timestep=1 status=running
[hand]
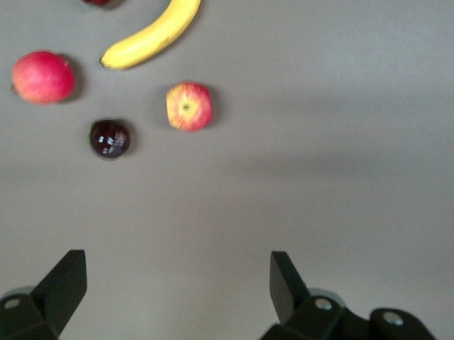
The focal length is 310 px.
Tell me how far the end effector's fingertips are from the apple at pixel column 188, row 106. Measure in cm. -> 28.7 cm
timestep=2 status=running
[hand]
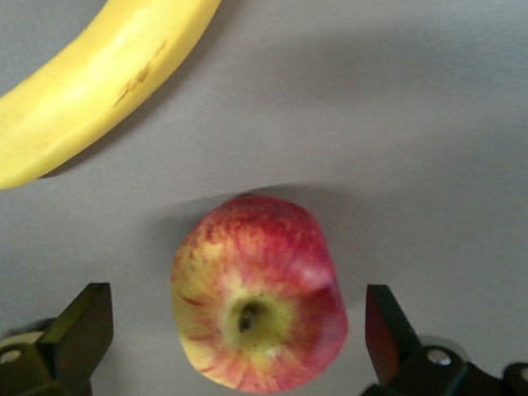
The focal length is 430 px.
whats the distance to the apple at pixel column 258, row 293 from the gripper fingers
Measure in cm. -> 1.9 cm
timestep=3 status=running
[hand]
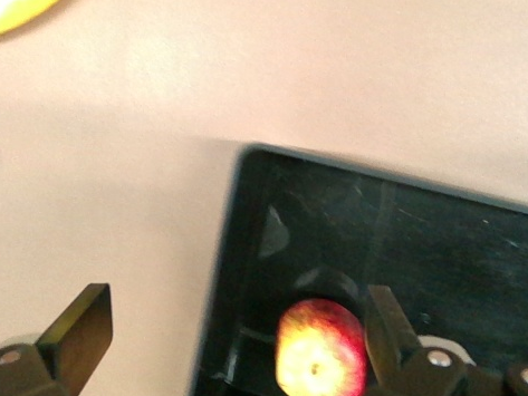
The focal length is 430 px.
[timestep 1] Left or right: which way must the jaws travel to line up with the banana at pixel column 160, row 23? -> left
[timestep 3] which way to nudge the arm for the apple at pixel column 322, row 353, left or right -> right
